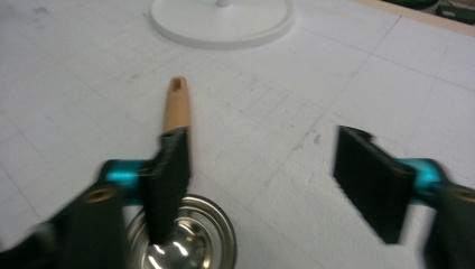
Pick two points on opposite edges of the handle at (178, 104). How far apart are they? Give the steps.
True span ≈ 2.2 cm
Opposite edges: (165, 104), (189, 104)
Span in pixels = 189 − 165 = 24 px
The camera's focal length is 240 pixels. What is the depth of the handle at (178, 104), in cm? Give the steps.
Depth = focal length × true span ÷ span in pixels = 240 × 2.2 ÷ 24 = 22.0 cm
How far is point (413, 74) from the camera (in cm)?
27.2
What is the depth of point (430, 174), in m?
0.070
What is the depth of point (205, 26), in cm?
31.0
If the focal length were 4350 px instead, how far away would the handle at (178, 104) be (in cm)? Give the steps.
Depth = focal length × true span ÷ span in pixels = 4350 × 2.2 ÷ 24 = 398.8 cm
